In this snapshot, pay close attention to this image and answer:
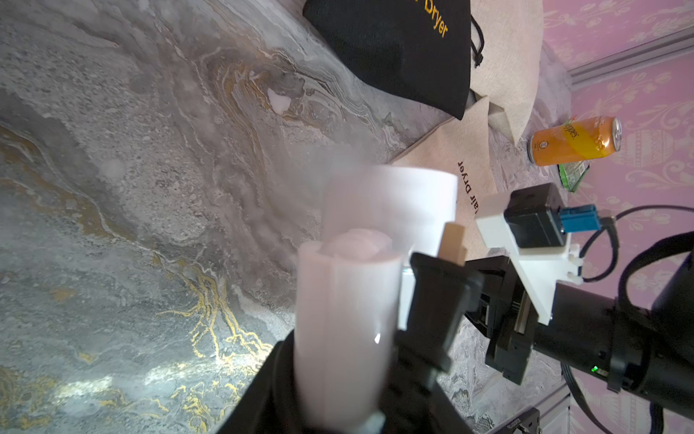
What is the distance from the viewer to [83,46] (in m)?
0.149

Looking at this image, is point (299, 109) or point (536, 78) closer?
point (299, 109)

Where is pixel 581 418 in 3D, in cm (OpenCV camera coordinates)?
(58.2, 47.2, 59.7)

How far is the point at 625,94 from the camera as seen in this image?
1.928 ft

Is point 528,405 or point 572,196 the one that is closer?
point 528,405

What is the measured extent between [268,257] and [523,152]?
0.513m

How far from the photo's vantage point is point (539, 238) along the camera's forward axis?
16.0 cm

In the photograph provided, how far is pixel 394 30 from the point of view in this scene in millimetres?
201

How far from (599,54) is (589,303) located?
735mm

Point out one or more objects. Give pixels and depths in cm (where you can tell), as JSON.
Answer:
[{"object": "orange drink can", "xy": [575, 141], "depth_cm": 41.7}, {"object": "flat beige fabric pouch", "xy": [451, 143], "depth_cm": 34.6}, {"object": "white plastic hair dryer", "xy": [398, 209]}]

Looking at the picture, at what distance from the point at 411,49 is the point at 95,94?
235mm

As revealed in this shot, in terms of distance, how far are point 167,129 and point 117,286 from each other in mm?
103

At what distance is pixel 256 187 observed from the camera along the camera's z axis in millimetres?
204

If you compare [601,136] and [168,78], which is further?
[601,136]

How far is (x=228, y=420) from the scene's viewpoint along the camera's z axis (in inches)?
2.44

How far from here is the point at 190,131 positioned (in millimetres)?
179

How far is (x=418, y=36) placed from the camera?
0.218 metres

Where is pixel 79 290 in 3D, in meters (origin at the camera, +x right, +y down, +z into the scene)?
(-0.161, 0.044, 0.148)
